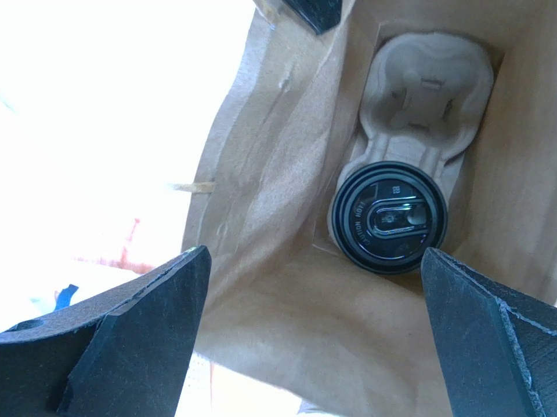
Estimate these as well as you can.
Between point (172, 307) and the pulp carrier at pixel (429, 82), the one that comes first in depth is point (172, 307).
The scene depth at point (458, 360) is 10.6 cm.
Point (31, 292) has a depth from the camera of 46.0 cm.
